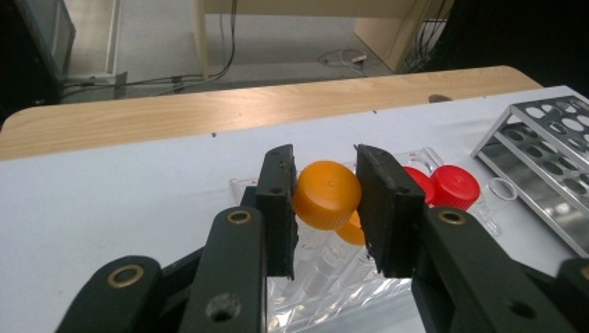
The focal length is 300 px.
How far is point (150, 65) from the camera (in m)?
1.594
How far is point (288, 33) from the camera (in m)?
2.078
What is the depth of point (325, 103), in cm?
41.2
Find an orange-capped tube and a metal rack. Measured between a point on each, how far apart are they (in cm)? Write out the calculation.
Orange-capped tube: at (324, 194), depth ≈ 9.1 cm
Metal rack: at (549, 160), depth ≈ 28.5 cm
Difference in the image plane ≈ 23.4 cm
Depth difference = 28.5 - 9.1 = 19.4 cm
Total distance = √(difference in the image plane² + depth difference²) = √(23.4² + 19.4²) = 30.4 cm
